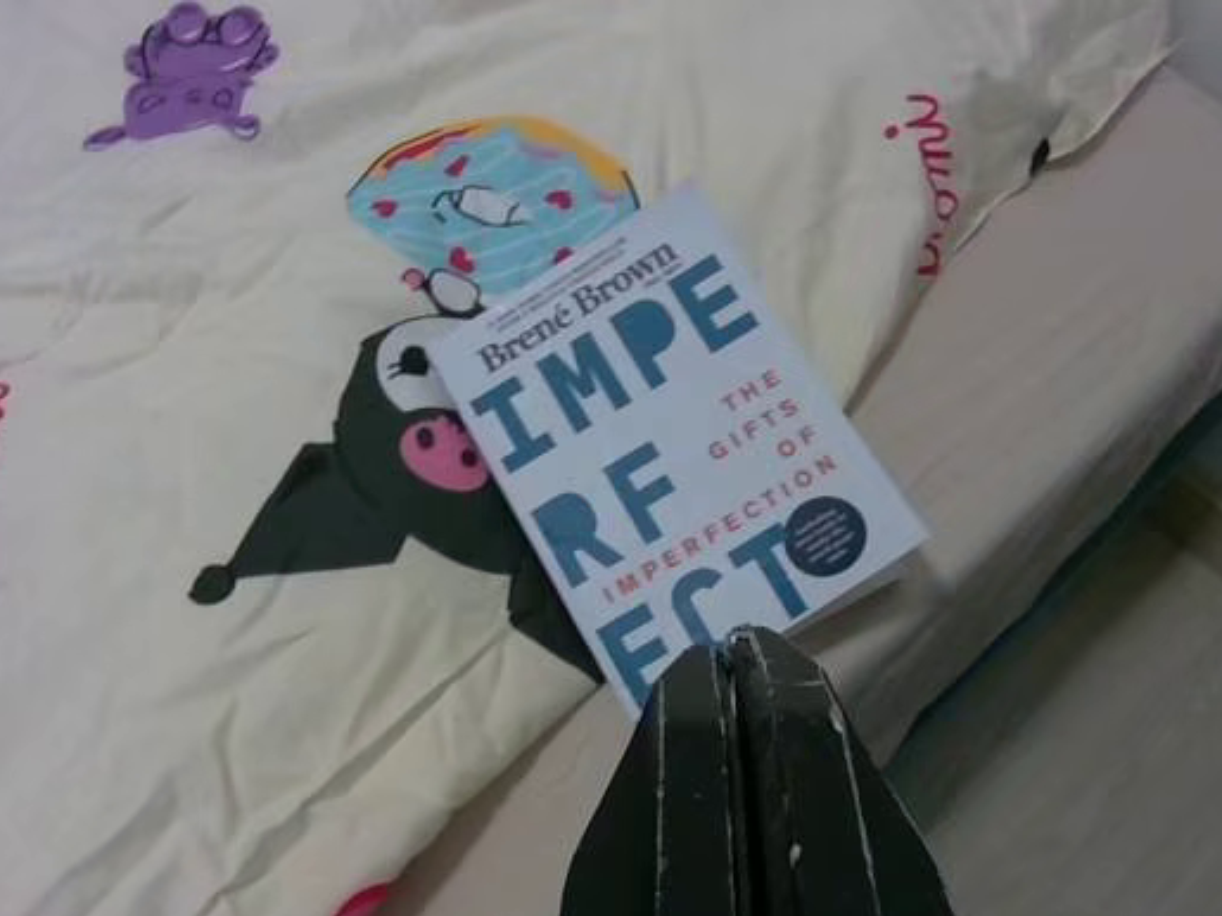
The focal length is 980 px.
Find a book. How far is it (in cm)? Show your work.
Location: (696, 497)
Endpoints: (553, 269), (783, 629)
Size in pixels = sqrt((783 - 553)^2 + (629 - 269)^2) = 427 px
Physical size: about 19.4 cm
Depth = focal length * physical size / size in pixels = 980 * 19.4 / 427 = 44.5 cm
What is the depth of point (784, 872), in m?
0.071
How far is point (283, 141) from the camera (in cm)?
49.6
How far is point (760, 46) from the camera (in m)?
0.516
